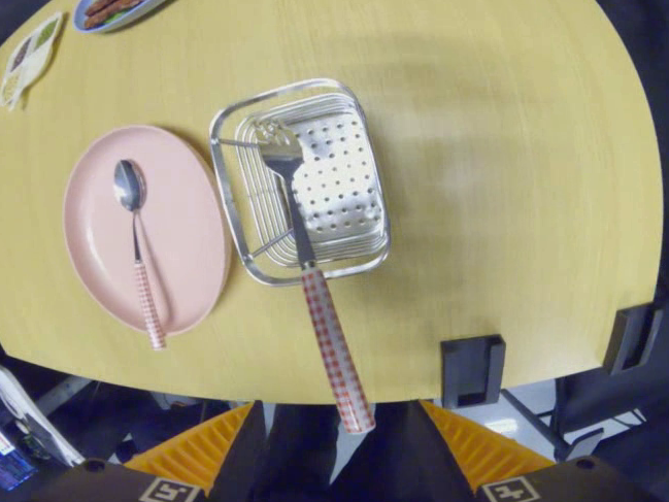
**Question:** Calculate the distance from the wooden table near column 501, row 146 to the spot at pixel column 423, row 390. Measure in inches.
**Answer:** About 9.7 in

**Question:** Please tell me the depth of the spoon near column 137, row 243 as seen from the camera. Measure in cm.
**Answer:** About 26.1 cm

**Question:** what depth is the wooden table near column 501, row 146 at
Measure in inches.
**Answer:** About 8.4 in

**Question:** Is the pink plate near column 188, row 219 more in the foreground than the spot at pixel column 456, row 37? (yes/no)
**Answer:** No

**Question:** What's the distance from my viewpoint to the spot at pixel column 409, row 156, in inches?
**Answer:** About 8.9 in

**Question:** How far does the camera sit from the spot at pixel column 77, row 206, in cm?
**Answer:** About 26.2 cm

